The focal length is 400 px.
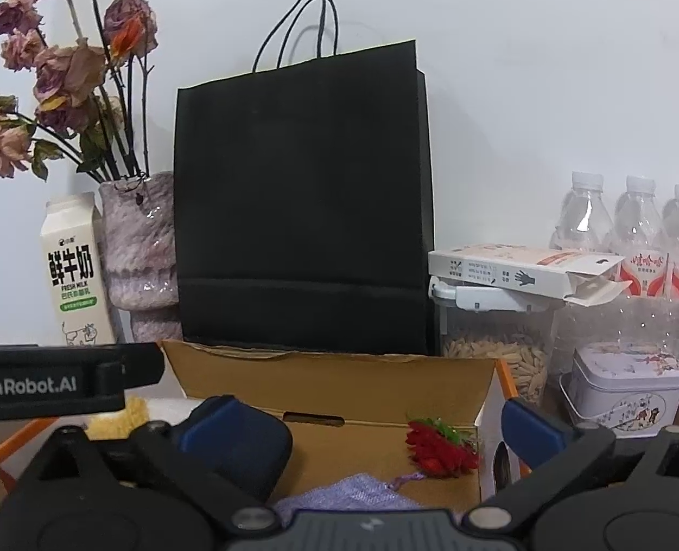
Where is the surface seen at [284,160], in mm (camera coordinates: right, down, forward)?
(-49, -101, 343)

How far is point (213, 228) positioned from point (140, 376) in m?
0.246

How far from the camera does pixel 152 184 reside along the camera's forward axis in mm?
392

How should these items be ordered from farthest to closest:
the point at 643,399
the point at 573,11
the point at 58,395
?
the point at 573,11, the point at 643,399, the point at 58,395

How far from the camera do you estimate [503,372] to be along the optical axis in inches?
10.81

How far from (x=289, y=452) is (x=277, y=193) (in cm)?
21.5

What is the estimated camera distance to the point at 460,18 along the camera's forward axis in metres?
0.361

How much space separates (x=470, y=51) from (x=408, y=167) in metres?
0.191

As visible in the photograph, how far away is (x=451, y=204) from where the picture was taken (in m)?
0.413

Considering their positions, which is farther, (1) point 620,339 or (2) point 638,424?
(1) point 620,339

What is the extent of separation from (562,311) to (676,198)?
0.624 feet

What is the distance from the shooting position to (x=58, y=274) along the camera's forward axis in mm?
397

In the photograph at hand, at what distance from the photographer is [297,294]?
1.181 ft

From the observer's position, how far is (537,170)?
375 mm

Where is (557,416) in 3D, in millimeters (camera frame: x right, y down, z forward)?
(202, 130, 320)

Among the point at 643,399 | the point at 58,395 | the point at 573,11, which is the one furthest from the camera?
the point at 573,11

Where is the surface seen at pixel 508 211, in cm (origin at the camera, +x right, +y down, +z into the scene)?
(17.6, -6.9, 39.6)

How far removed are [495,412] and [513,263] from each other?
0.115 metres

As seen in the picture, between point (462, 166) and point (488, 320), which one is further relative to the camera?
point (462, 166)

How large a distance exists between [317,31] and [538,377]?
44.0 centimetres

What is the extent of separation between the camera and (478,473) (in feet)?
0.861

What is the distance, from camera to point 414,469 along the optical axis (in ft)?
0.911

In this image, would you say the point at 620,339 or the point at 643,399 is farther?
the point at 620,339
